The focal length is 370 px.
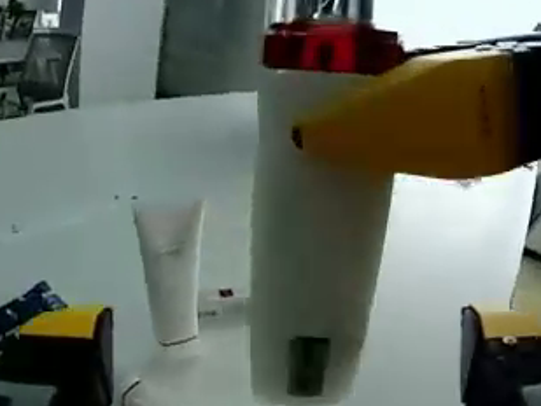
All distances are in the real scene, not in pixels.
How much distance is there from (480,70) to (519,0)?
2.437 meters

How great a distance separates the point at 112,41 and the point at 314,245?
2.997 meters

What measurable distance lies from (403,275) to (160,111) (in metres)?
0.887

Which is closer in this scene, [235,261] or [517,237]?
[235,261]

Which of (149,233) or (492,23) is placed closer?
(149,233)

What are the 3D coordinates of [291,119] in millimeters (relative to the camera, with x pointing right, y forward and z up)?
(5, 82, 19)

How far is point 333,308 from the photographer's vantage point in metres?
0.097

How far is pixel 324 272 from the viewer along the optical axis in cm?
9.4

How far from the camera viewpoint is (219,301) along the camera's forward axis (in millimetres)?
413

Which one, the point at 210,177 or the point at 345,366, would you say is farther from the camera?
the point at 210,177

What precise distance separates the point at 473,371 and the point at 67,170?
756 mm

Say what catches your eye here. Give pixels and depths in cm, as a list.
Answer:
- white tube [170, 270]: 29.5 cm
- tall white bottle [321, 249]: 9.1 cm

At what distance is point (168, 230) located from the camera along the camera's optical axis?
0.921ft

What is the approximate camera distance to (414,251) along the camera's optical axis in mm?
585

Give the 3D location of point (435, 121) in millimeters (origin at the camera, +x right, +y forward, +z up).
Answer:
(31, 64, 15)

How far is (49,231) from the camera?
0.491 m

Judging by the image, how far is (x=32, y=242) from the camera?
0.460 meters

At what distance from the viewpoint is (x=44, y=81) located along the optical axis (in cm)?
179.5
